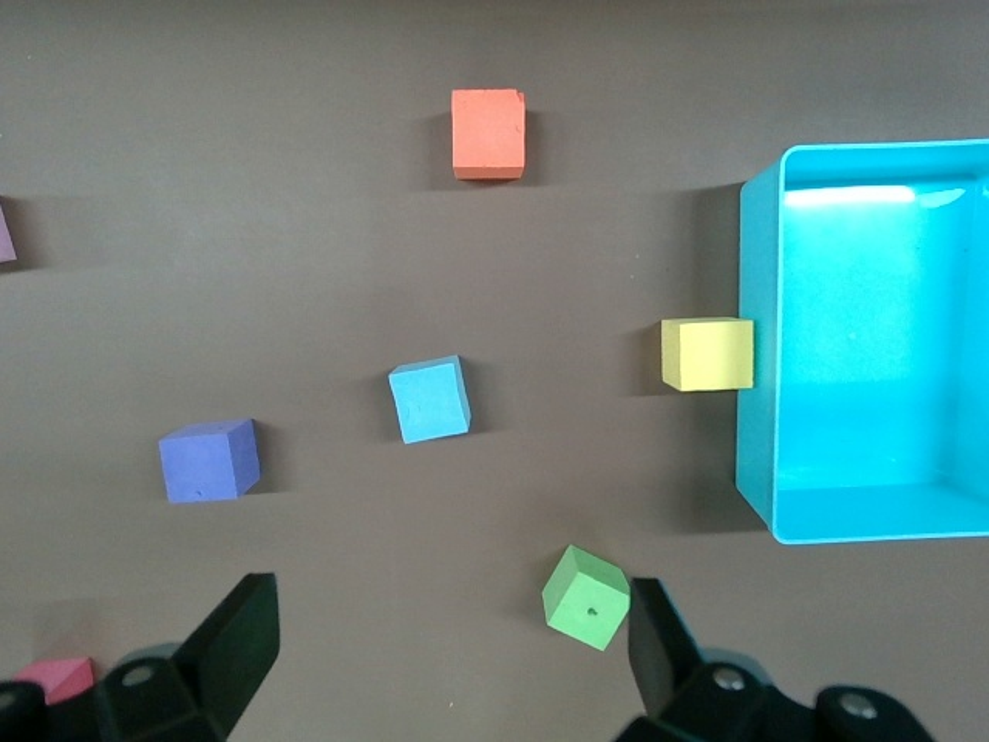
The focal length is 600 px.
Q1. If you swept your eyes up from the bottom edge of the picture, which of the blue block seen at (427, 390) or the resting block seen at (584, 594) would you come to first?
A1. The resting block.

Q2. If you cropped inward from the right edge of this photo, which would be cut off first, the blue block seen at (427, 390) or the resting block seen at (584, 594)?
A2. The resting block.

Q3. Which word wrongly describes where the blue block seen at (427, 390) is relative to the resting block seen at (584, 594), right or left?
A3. Right.

